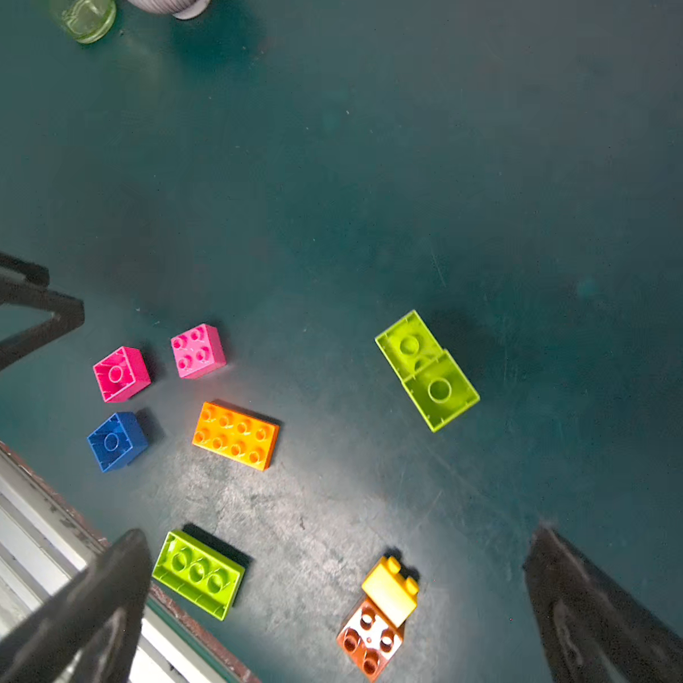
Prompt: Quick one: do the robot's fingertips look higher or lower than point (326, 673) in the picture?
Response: In the picture, the robot's fingertips appear higher than point (326, 673).

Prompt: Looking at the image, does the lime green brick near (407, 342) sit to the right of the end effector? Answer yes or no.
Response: Yes

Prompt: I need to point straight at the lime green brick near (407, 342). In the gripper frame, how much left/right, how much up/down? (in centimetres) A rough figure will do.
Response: It's 5 centimetres right and 3 centimetres down.

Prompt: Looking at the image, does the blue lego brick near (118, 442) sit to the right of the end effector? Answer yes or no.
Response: No

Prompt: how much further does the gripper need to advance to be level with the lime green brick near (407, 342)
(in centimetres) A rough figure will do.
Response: 16 centimetres from the fingertips.

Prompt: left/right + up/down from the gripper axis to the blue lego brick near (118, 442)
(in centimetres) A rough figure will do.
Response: The gripper should go 18 centimetres left and 12 centimetres down.

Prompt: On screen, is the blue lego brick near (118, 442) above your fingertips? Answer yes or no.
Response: Yes.

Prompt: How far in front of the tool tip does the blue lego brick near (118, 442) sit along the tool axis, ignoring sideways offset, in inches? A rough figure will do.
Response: Approximately 7 inches.

